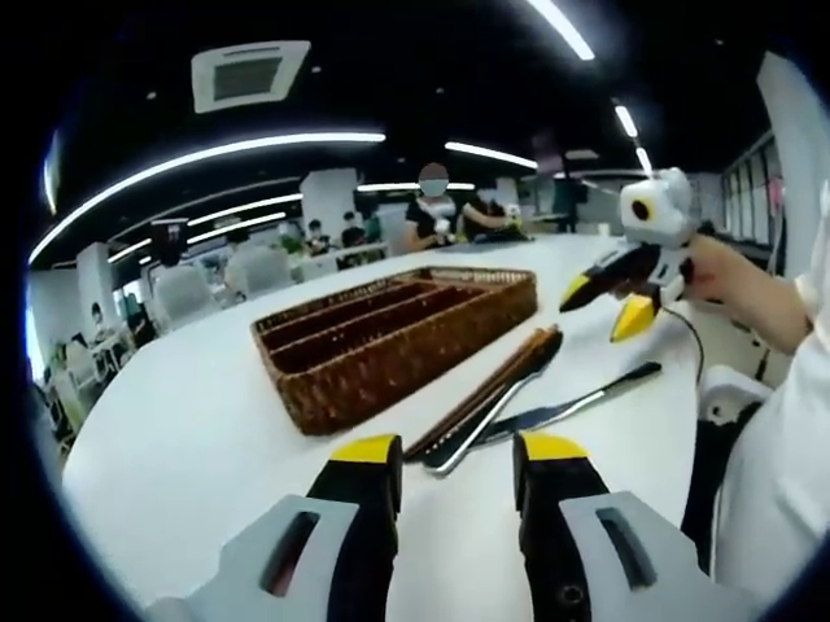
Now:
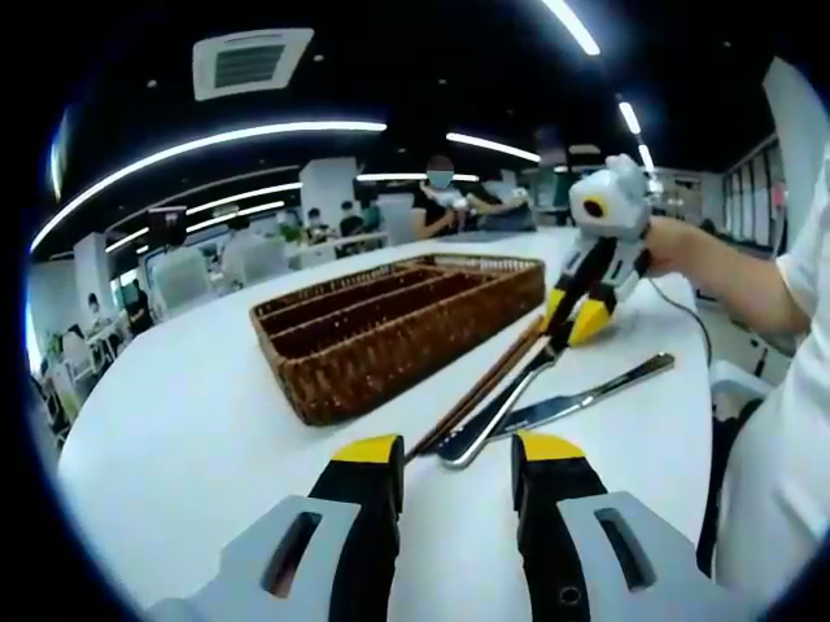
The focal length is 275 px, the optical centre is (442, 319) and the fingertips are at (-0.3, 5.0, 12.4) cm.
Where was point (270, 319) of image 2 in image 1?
[270, 334]
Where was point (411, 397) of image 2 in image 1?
[402, 408]
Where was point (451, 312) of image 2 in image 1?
[442, 327]
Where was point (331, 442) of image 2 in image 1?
[327, 448]
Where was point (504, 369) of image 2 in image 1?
[492, 380]
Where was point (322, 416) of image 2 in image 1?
[318, 427]
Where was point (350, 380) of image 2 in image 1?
[344, 393]
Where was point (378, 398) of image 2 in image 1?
[370, 409]
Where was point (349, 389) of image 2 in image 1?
[343, 401]
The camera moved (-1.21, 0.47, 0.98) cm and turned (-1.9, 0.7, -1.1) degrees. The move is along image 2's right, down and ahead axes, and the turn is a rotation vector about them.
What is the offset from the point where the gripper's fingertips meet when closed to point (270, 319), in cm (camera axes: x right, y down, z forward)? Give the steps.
In image 1: (270, 334)
Lens distortion: too large to triangulate
Depth by eye ~ 26.9 cm
Right of the camera ~ -19.7 cm
Down from the camera ~ 0.0 cm
From the fingertips = (right, down, depth) - fingertips = (-19.7, 0.0, 26.9) - (-0.3, 5.0, 12.4) = (-19.4, -5.0, 14.5) cm
Between the fingers? no
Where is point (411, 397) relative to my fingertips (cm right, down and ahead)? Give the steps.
In image 1: (402, 408)
Lens distortion: small
Without the rotation = (402, 408) rotated by (1.9, -0.7, 1.1) degrees = (397, 397)
Disparity in x = 397 - 411 = -14 px
Pixels from centre = 397 - 442 = -45 px
Depth = (focal length * move right - pixels from centre * move ahead) / disparity = (275 * (-1.21) - (-45) * 0.98) / (-14) = (-332.75 - (-44.1)) / (-14) = -288.65 / (-14) = 20.6 cm
Right of the camera ~ -2.4 cm
Down from the camera ~ 6.0 cm
From the fingertips = (right, down, depth) - fingertips = (-2.4, 6.0, 20.6) - (-0.3, 5.0, 12.4) = (-2.1, 1.0, 8.2) cm
Between the fingers? no
